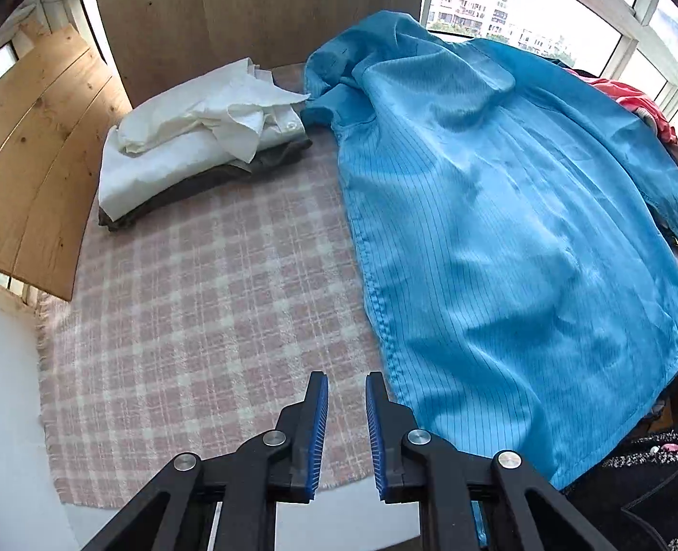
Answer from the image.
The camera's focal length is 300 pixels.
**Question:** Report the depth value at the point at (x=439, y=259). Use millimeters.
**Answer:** around 227 mm

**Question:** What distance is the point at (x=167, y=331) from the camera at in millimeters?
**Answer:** around 250 mm

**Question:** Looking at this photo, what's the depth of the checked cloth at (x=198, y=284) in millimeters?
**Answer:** around 271 mm

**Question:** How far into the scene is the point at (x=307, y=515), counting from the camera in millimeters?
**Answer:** around 184 mm

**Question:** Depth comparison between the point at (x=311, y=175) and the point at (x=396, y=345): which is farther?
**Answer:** the point at (x=311, y=175)

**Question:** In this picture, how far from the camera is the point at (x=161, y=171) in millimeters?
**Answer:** around 270 mm

